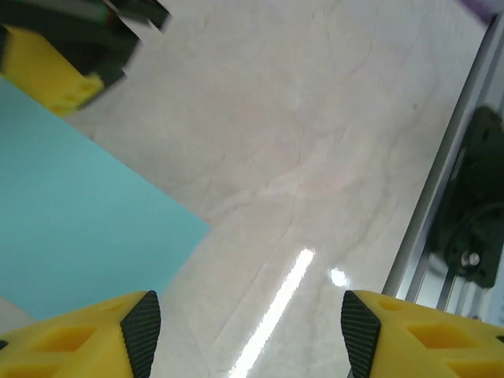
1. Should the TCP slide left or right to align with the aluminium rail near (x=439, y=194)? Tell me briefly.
From what I can see, right.
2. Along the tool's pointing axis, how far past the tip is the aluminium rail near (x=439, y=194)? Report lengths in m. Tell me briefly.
About 0.192 meters, forward only.
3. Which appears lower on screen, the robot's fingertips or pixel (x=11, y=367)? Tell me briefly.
In the picture, pixel (x=11, y=367) appears lower than the robot's fingertips.
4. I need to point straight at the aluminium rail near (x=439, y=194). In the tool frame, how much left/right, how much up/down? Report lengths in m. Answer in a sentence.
The gripper should go 0.182 meters to the right and 0.060 meters down.
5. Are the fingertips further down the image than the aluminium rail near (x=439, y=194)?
Yes.
